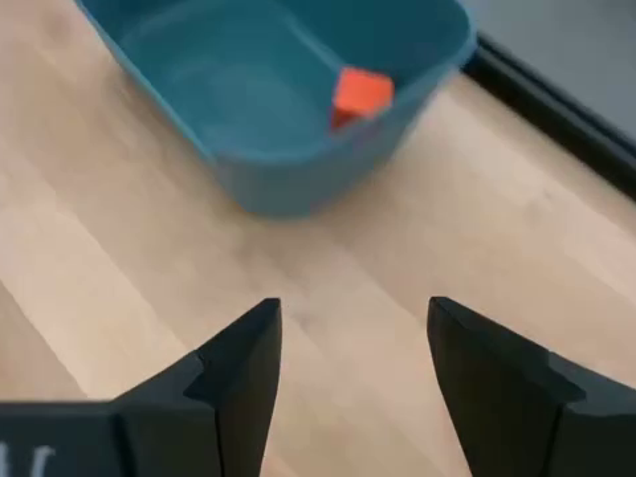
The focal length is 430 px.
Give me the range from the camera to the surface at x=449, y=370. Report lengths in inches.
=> 4
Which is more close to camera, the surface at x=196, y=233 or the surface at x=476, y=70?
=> surface at x=196, y=233
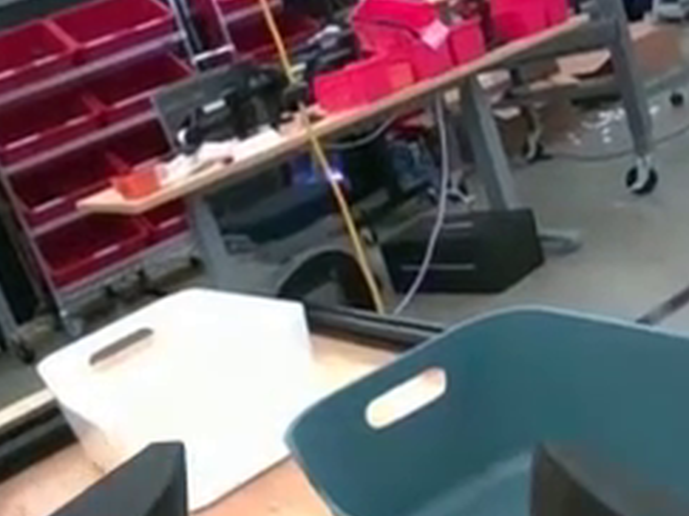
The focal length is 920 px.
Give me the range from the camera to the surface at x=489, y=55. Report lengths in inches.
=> 117
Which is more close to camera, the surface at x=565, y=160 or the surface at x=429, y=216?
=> surface at x=429, y=216
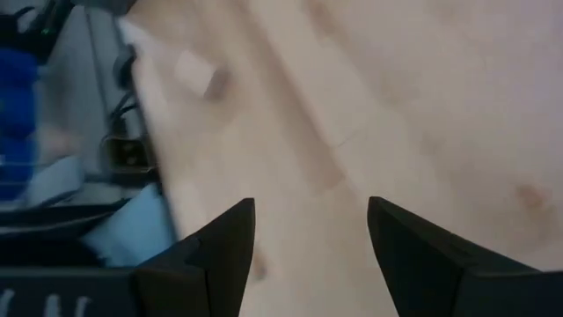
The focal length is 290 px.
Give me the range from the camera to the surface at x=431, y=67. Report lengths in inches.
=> 6
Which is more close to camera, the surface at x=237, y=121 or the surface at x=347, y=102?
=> surface at x=347, y=102
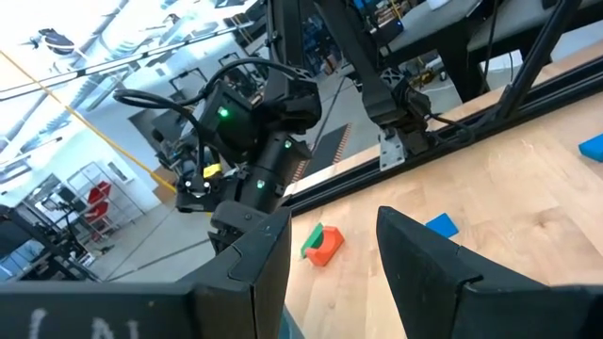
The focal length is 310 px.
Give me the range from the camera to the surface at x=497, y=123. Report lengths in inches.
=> 19
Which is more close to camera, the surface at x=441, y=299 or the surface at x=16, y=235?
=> surface at x=441, y=299
